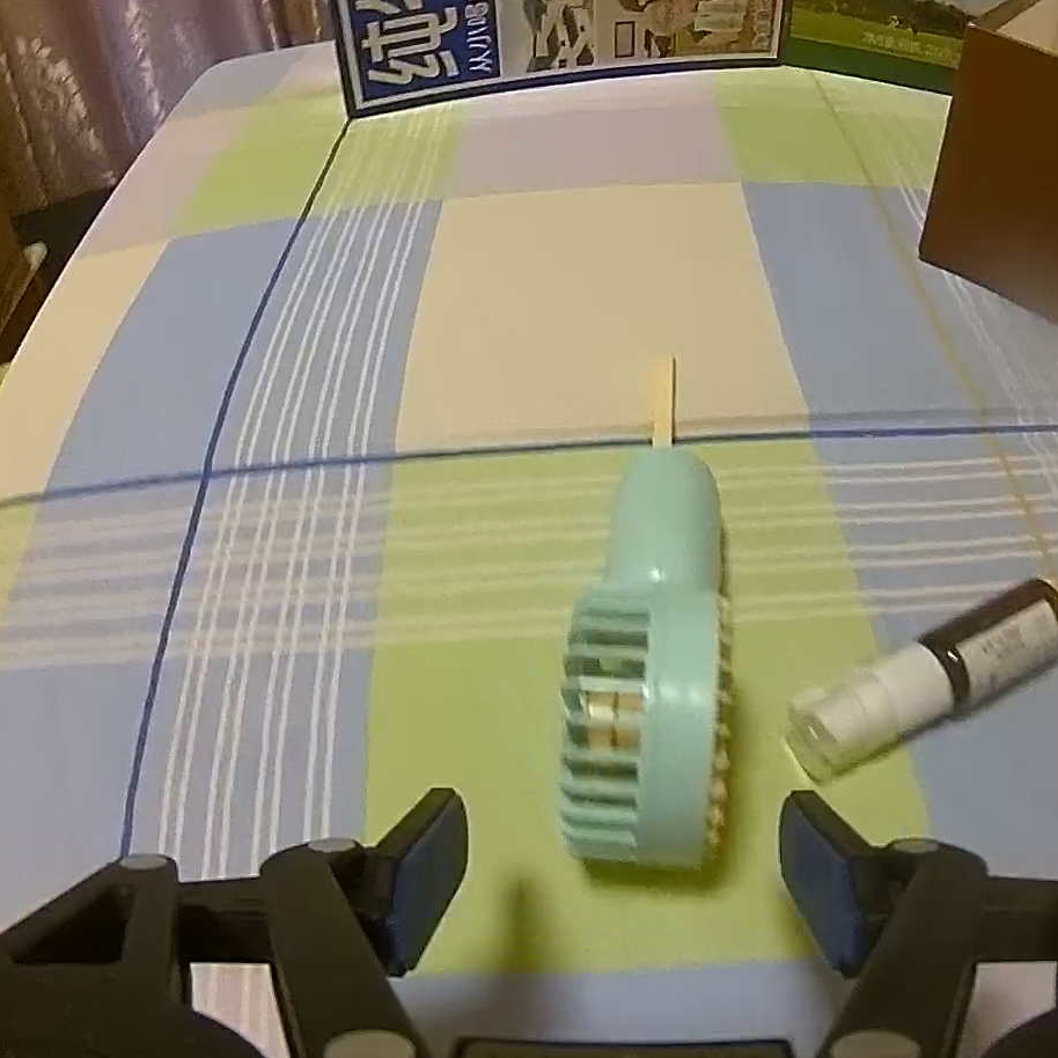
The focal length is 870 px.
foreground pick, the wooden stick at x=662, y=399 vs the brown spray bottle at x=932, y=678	the brown spray bottle
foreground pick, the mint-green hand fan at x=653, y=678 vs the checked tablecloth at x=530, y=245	the mint-green hand fan
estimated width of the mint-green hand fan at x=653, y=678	3 cm
